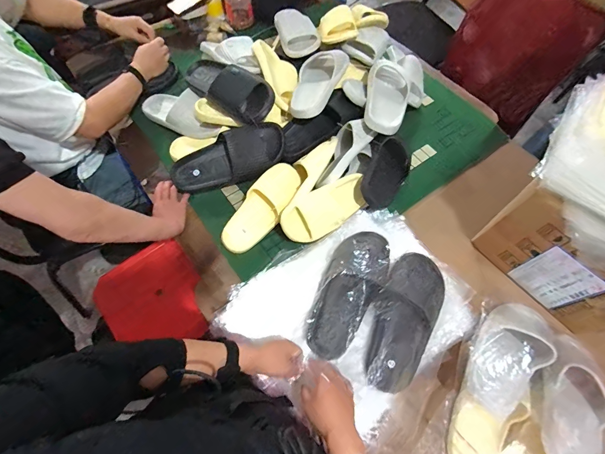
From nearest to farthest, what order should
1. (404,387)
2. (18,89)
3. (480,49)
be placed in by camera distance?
(404,387) → (18,89) → (480,49)

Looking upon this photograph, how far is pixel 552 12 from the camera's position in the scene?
3.496 ft

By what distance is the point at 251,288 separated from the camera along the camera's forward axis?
26.73 inches

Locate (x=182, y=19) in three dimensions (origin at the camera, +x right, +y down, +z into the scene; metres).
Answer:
(-0.392, -0.675, 1.056)

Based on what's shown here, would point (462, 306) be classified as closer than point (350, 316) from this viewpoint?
No

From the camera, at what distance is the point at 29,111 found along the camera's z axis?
68.6 centimetres

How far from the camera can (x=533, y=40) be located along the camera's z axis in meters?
1.130

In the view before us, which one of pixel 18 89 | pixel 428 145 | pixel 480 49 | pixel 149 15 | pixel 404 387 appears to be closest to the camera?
pixel 404 387

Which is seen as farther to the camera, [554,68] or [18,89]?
[554,68]

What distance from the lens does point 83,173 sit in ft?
2.937

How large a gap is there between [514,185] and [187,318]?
2.991ft

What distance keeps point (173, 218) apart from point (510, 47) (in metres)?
1.300

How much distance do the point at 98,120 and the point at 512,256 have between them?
100.0 cm

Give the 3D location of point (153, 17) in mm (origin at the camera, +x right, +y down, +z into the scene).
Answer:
(-476, -670, 1036)

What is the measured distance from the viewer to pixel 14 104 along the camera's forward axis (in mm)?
655

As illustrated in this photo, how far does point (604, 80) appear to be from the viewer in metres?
0.643

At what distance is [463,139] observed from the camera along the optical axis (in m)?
0.907

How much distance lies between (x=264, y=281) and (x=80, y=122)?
1.852 ft

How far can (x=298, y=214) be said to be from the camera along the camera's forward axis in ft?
2.235

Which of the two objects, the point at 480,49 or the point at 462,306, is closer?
the point at 462,306

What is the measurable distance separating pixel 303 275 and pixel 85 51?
3.113 ft

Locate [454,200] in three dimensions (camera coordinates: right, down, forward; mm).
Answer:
(390, -67, 831)

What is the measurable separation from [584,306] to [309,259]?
54.1 cm
